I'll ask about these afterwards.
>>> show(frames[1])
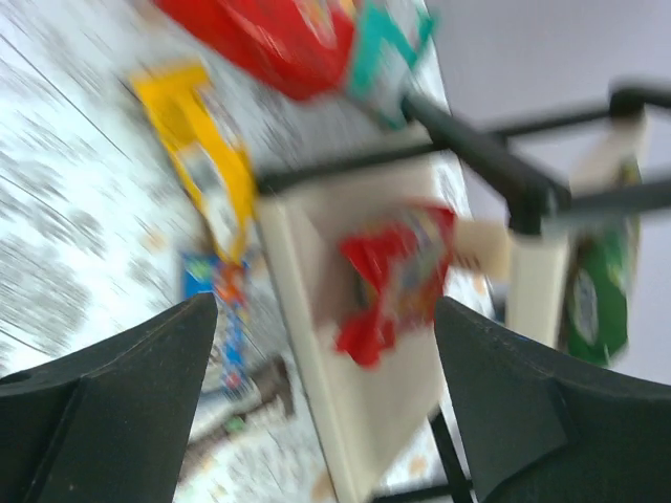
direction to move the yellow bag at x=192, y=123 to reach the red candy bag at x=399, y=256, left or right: right
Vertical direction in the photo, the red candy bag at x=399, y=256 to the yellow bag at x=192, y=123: up.
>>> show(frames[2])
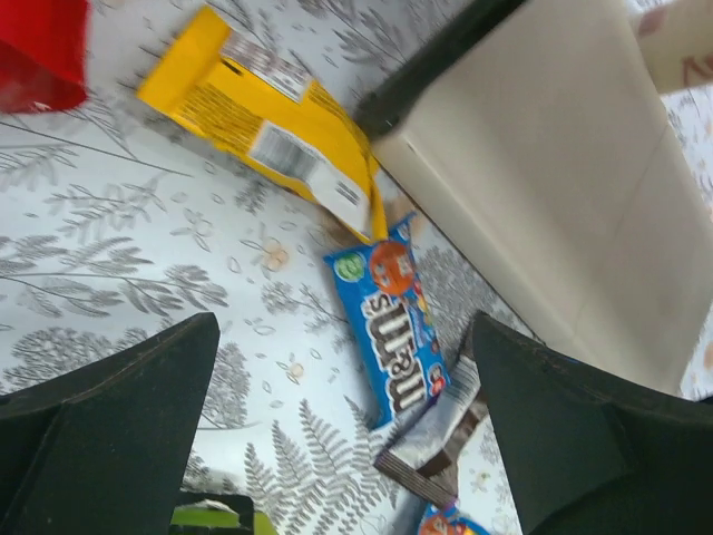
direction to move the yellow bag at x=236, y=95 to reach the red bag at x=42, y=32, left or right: left
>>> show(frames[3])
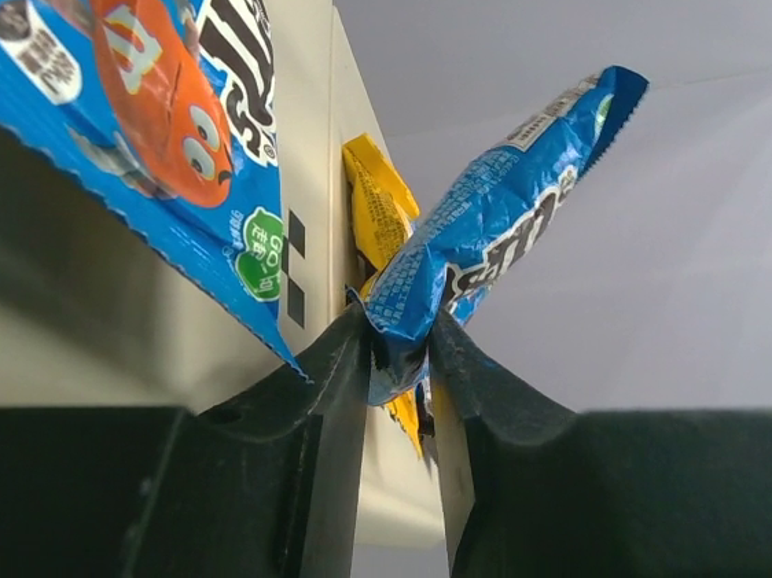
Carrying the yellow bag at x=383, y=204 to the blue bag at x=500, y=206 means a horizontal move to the right in the frame.
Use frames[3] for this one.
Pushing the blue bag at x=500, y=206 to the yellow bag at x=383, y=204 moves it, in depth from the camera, farther
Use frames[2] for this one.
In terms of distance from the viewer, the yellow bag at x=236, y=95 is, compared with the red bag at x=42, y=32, farther.
